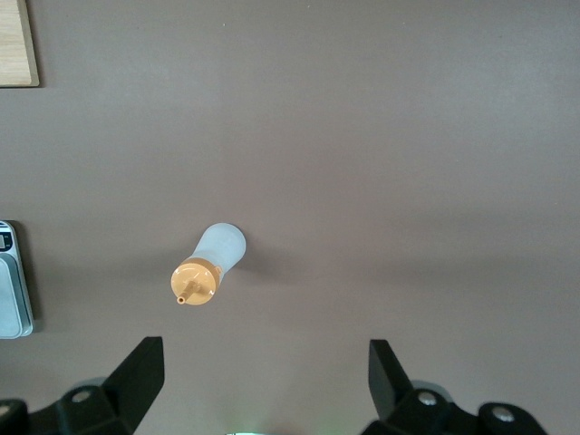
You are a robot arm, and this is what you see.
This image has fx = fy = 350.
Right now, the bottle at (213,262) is 27.1 cm from the gripper tips.
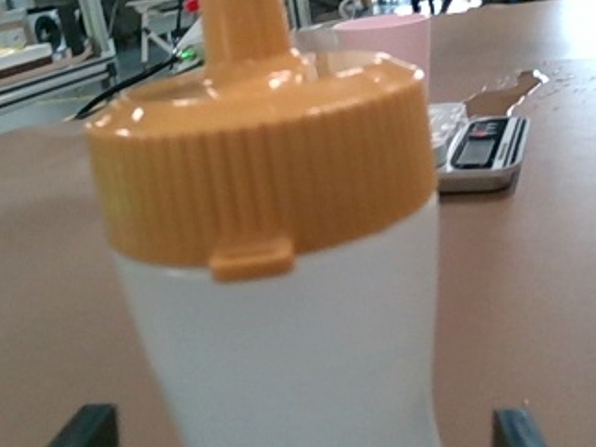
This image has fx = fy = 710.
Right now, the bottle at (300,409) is 5.6 cm from the gripper tips.
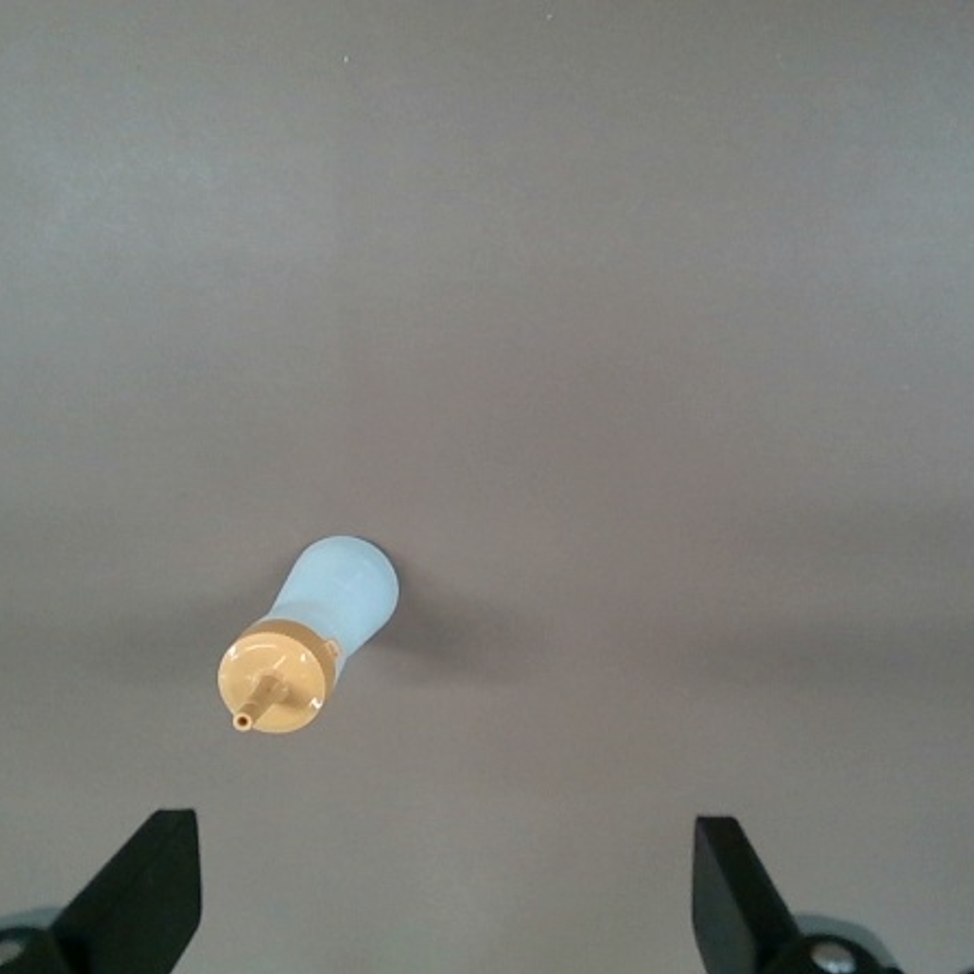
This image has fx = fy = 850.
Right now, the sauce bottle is 26.5 cm from the gripper tips.
